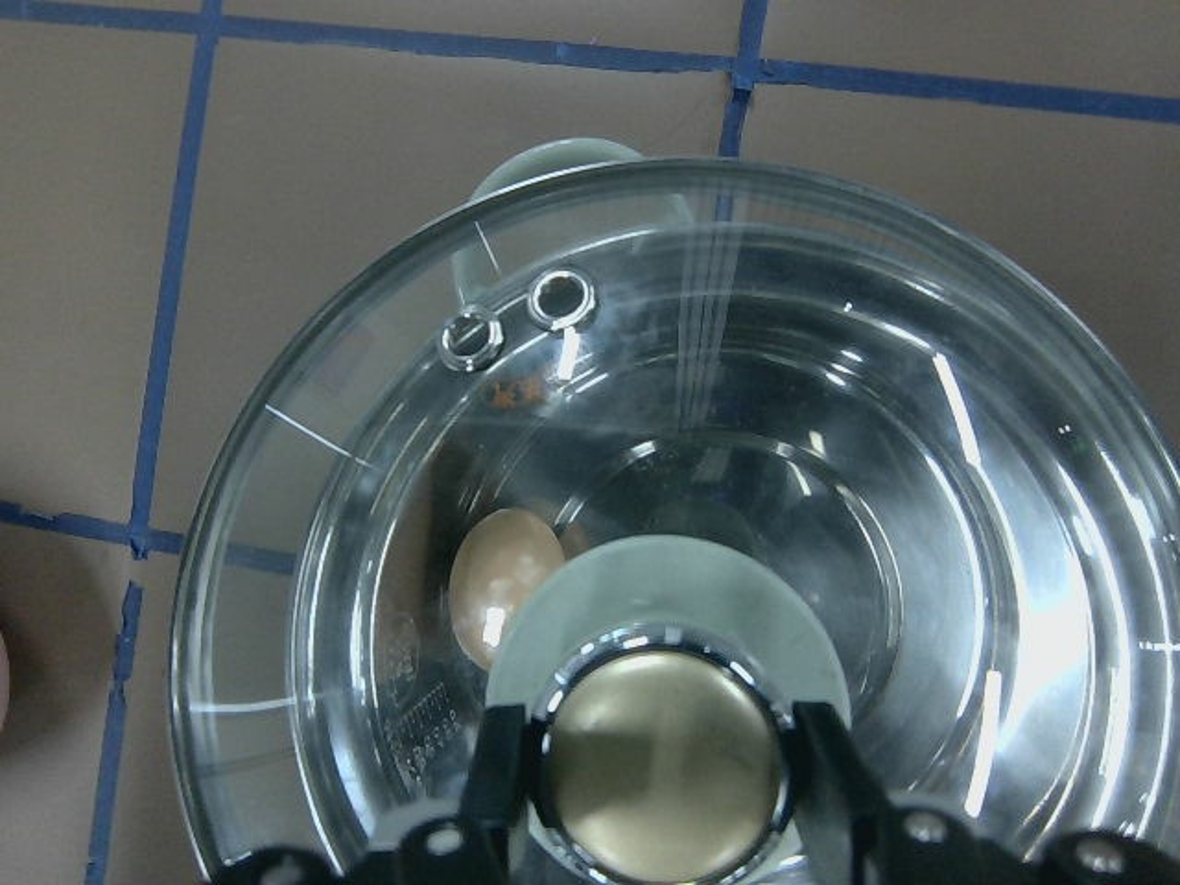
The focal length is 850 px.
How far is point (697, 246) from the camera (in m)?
0.235
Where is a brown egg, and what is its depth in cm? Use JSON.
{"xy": [509, 552], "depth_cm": 29.1}
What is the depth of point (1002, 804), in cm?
24.9
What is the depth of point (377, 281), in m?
0.214
